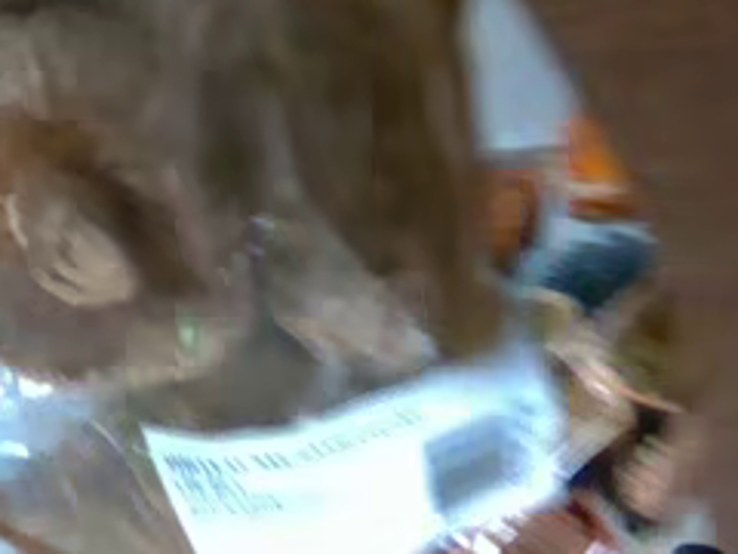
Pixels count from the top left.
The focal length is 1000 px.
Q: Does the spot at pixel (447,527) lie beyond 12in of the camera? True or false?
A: false
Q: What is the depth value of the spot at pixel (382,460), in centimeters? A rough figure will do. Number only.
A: 12
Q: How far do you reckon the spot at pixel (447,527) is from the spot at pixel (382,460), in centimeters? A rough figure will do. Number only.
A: 2
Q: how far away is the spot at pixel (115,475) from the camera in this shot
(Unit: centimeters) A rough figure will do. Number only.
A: 14
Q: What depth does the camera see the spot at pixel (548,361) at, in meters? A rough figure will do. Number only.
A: 0.13
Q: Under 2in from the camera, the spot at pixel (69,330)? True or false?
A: false
